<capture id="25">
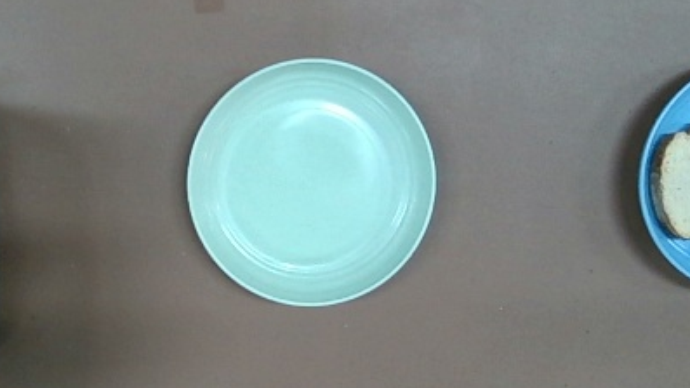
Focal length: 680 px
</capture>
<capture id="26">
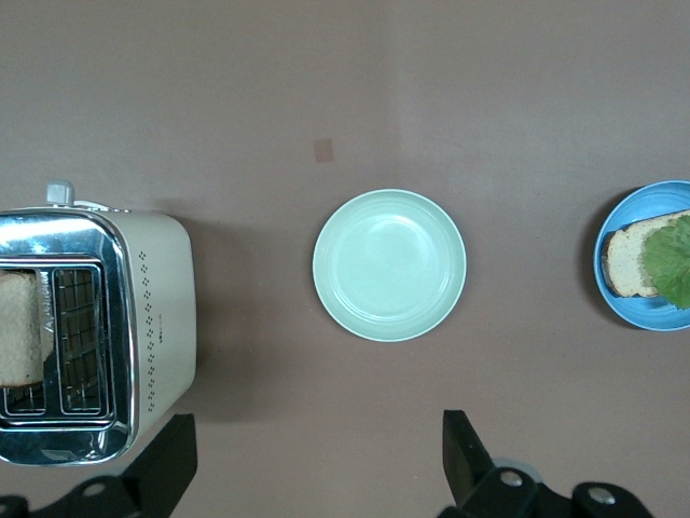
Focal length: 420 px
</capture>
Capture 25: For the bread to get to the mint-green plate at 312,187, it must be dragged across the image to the left.
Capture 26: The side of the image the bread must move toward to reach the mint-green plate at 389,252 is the right.
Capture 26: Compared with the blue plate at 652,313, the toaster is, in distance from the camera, closer.
